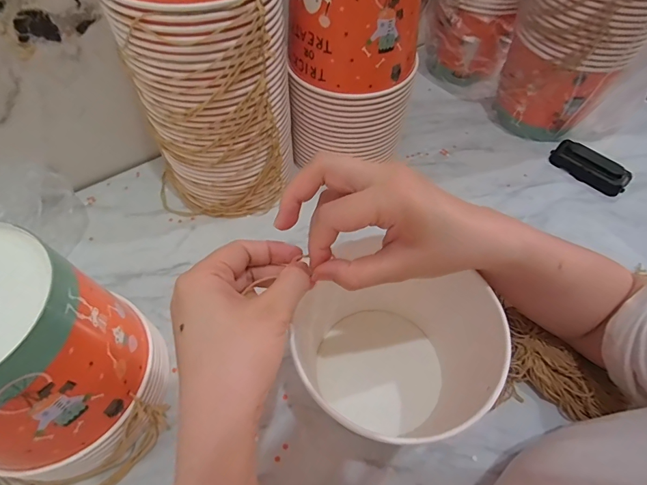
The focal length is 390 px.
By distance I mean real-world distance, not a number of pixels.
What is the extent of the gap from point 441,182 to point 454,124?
13.0cm

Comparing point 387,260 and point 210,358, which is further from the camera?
point 387,260

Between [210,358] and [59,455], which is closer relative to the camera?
[210,358]

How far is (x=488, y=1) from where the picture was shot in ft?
1.821

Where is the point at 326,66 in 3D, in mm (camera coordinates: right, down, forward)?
(4, -189, 416)

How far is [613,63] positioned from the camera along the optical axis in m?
0.487

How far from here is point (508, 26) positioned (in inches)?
22.98

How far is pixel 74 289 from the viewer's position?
272mm

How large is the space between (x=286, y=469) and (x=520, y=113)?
575mm

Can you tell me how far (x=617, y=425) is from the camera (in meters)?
0.298

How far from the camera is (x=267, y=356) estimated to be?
0.209 meters

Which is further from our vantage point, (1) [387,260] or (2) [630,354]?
(2) [630,354]

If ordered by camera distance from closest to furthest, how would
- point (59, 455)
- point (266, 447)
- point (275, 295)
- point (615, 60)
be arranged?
point (275, 295) → point (59, 455) → point (266, 447) → point (615, 60)

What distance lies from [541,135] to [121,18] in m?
0.579

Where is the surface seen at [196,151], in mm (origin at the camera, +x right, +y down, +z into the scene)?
(-140, -100, 428)

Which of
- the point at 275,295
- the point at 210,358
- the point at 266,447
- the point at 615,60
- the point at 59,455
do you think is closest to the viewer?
the point at 210,358

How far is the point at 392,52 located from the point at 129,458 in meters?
0.474

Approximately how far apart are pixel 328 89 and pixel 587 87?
0.361 metres

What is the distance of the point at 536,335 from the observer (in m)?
0.397

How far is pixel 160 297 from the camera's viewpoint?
445mm

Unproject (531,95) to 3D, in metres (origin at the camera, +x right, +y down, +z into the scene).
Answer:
(0.300, -0.212, 0.555)

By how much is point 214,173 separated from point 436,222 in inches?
11.83

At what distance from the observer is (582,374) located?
389mm
